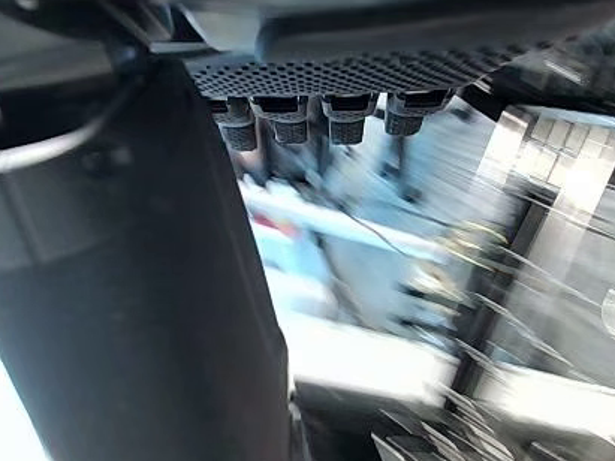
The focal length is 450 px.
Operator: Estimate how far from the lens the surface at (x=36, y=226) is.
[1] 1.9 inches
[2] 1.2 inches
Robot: 1
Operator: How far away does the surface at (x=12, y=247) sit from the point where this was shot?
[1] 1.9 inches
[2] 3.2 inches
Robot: 1
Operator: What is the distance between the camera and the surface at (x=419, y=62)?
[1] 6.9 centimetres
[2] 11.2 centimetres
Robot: 1
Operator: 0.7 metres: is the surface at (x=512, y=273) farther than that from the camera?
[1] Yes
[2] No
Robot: 2
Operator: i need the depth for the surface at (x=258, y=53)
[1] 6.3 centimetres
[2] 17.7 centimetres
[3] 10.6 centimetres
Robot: 1
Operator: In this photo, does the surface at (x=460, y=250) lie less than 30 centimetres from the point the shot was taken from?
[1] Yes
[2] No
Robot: 2
